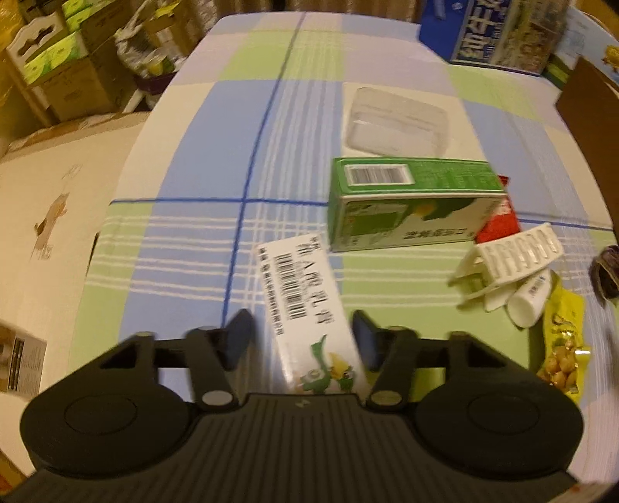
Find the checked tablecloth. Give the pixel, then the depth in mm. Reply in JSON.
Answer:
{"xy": [201, 163], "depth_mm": 227}

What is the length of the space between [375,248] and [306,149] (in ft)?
0.34

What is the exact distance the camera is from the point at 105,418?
0.04 meters

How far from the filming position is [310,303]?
14.8 cm

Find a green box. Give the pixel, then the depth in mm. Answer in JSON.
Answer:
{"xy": [410, 201], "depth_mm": 153}

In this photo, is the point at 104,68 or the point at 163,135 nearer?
the point at 163,135

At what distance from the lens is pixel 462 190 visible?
0.495 feet

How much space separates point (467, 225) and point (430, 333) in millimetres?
79

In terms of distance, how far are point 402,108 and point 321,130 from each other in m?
0.10

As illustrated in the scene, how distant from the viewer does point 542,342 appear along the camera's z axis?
0.501 ft

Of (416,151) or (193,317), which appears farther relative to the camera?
(416,151)

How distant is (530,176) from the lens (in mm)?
228

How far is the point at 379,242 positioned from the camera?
0.605 ft

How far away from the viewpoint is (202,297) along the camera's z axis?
175 mm

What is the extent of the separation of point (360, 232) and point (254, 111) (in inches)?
6.74

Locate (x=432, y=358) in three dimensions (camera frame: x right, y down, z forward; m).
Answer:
(0.044, 0.038, 0.086)

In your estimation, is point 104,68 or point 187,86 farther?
point 104,68

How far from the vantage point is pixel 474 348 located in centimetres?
7.9

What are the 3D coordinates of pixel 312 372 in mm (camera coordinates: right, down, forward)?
(4, 60, 129)
